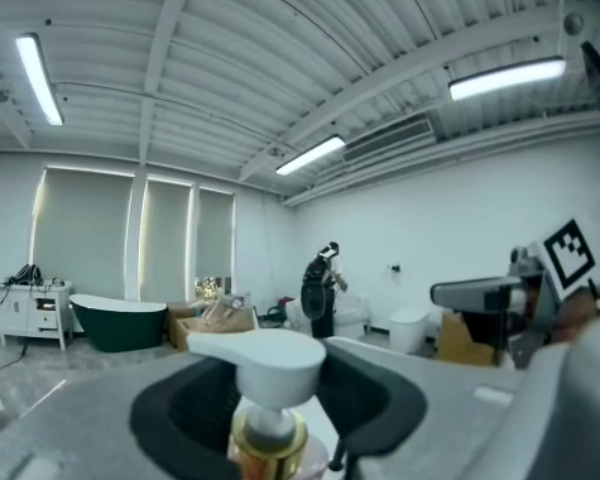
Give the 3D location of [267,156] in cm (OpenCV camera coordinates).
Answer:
(-50.4, -136.8, 291.5)

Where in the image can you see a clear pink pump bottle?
[265,370]

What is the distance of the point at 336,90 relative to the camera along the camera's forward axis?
1.99 meters

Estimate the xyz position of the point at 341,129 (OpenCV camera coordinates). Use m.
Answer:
(0.673, -1.691, 2.727)

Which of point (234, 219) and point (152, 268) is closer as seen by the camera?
point (152, 268)

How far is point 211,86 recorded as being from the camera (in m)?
1.71

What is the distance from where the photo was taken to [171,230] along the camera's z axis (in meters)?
2.80

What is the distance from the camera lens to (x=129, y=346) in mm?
1589

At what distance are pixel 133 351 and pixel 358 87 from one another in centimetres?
409.0

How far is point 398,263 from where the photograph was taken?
125.50 inches

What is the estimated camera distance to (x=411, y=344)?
2.37 metres

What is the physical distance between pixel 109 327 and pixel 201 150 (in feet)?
9.99

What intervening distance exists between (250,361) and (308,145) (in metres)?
3.47

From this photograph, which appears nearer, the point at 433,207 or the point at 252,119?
the point at 252,119

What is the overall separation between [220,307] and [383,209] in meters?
3.16

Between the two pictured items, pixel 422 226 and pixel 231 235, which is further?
pixel 231 235

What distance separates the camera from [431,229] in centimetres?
286.3

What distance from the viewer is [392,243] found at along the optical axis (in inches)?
129.70
